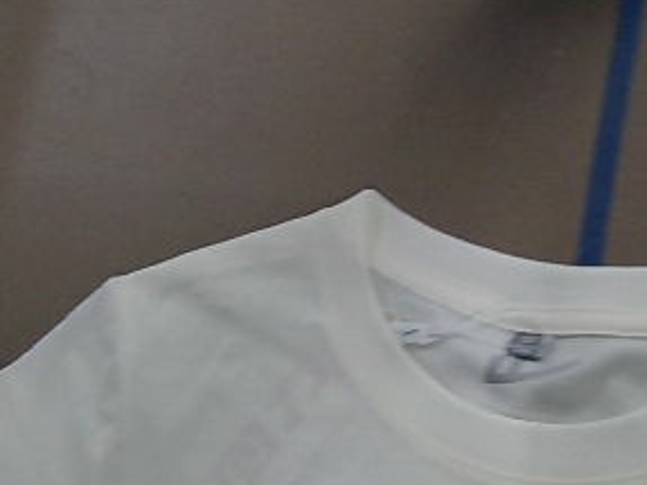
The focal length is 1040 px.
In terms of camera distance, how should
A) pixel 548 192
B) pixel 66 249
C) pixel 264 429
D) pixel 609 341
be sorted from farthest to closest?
pixel 66 249
pixel 264 429
pixel 548 192
pixel 609 341

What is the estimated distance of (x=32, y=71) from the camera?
564 mm

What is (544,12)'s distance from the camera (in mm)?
430

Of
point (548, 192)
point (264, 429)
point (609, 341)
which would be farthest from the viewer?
point (264, 429)

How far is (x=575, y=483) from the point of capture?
0.37 meters

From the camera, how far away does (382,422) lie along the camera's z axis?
1.359 ft

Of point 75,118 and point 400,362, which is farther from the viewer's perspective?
point 75,118

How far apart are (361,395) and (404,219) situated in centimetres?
7.5

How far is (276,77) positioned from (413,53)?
6.9 cm

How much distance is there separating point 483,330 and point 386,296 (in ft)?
0.15

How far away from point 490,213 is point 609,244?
0.168 ft

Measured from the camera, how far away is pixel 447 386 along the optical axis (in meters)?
0.41

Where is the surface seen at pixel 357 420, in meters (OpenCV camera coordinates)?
(0.014, 0.072, 0.420)

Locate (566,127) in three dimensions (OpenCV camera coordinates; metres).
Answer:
(0.097, -0.046, 0.411)

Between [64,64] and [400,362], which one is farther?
[64,64]

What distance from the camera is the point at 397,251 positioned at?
432 millimetres

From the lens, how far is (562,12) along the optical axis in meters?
0.43

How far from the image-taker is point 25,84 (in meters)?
0.56

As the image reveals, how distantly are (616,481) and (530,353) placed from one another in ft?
0.19

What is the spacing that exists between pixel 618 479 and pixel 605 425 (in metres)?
0.02

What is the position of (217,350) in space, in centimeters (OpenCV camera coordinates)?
(-4.6, 4.8, 46.0)

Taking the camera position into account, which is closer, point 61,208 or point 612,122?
point 612,122

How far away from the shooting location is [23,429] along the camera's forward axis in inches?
19.59
